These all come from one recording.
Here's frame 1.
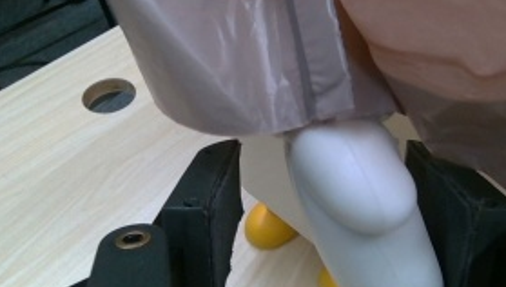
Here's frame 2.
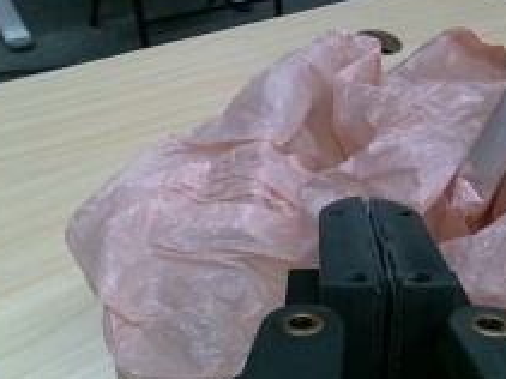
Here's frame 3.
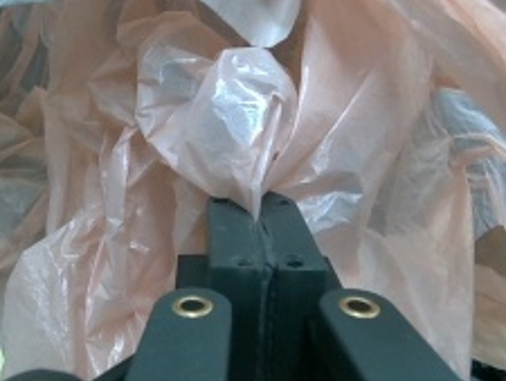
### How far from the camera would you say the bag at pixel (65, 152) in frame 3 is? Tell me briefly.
About 14.3 cm.

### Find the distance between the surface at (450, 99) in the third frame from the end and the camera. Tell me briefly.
That's 7.0 cm.

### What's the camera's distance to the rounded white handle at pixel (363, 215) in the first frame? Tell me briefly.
The rounded white handle at pixel (363, 215) in the first frame sits about 6.7 cm away.

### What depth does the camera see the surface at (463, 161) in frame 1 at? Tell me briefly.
About 8.2 cm.

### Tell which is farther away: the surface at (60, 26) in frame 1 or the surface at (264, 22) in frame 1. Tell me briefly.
The surface at (60, 26) in frame 1, it's more distant.

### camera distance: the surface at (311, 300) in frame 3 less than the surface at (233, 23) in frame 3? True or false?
true

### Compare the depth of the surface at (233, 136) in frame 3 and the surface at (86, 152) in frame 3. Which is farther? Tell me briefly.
The more distant is the surface at (86, 152) in frame 3.

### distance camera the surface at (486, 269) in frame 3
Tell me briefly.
Its depth is about 14.2 cm.

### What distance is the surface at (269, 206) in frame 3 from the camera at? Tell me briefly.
Close to 10.2 cm.

